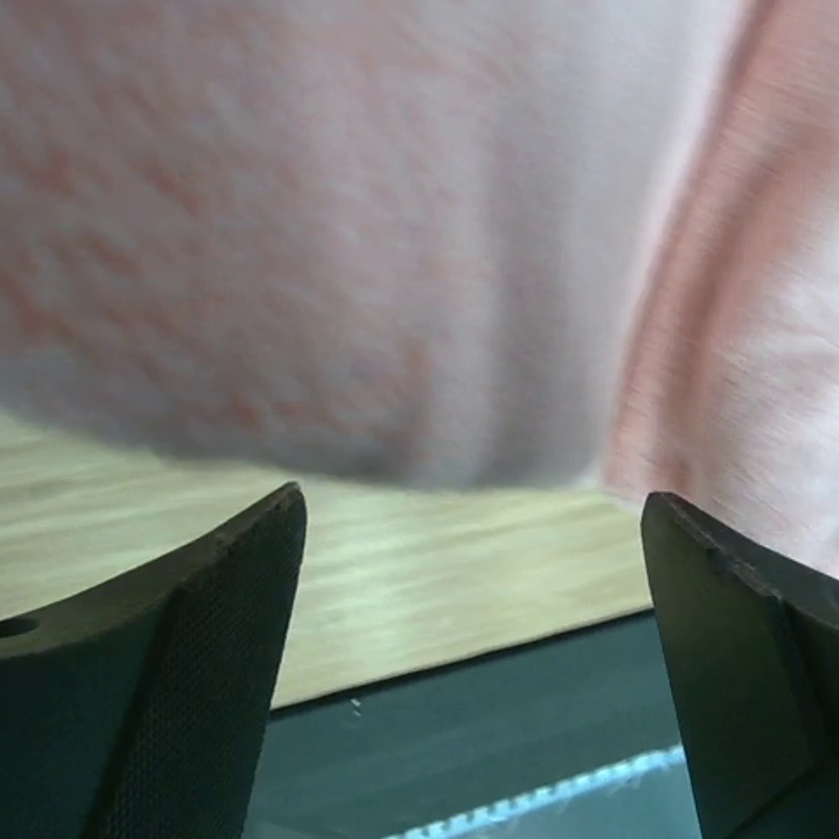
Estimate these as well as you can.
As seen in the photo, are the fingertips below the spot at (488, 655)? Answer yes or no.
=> No.
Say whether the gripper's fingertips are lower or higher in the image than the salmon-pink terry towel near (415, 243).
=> The gripper's fingertips are lower in the image.
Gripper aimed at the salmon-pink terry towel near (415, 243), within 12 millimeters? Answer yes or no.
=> no
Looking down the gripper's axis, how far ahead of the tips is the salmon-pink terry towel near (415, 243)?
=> 6.4 centimeters ahead.
